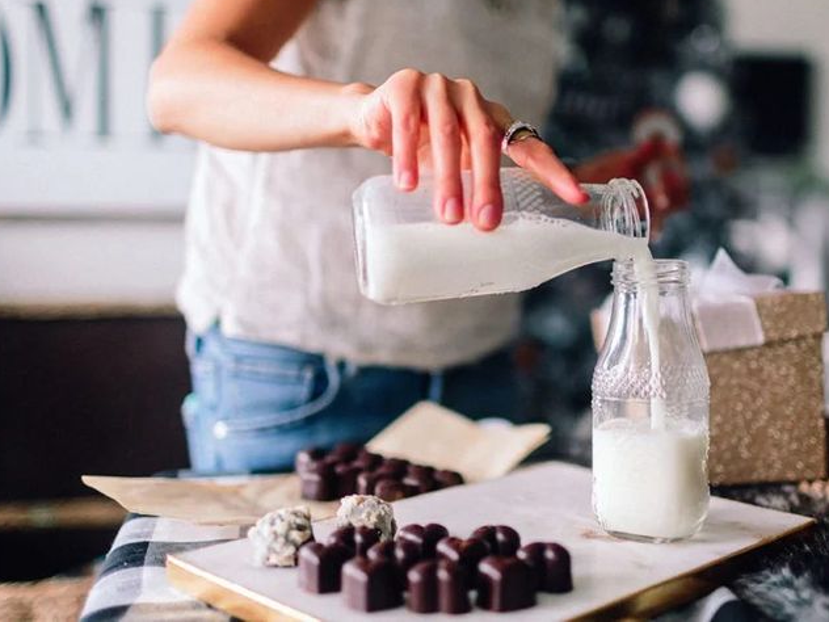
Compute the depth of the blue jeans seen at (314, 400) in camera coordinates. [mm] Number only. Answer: 1313
